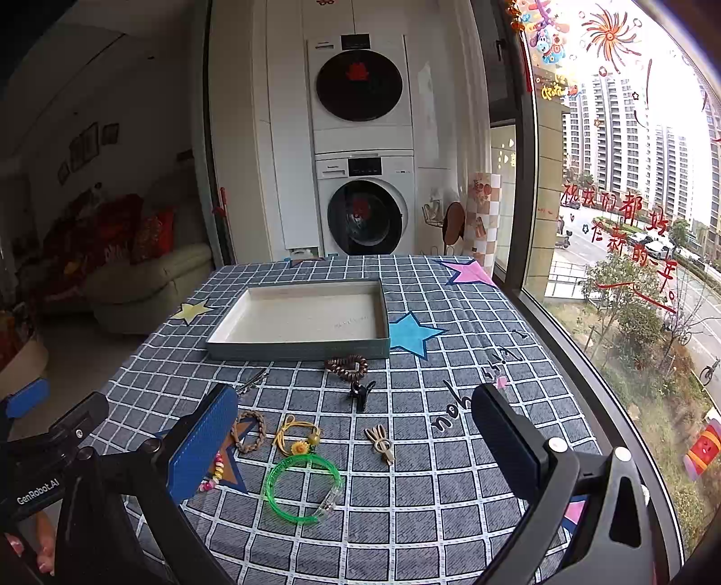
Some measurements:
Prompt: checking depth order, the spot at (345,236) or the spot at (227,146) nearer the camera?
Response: The spot at (227,146)

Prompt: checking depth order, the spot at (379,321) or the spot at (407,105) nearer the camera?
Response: The spot at (379,321)

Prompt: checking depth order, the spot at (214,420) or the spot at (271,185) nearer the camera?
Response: The spot at (214,420)

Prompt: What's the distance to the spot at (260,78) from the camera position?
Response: 116.4 centimetres

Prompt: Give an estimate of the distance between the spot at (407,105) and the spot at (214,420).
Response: 175.6 centimetres

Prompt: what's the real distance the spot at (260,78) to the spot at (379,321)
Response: 166.6 centimetres

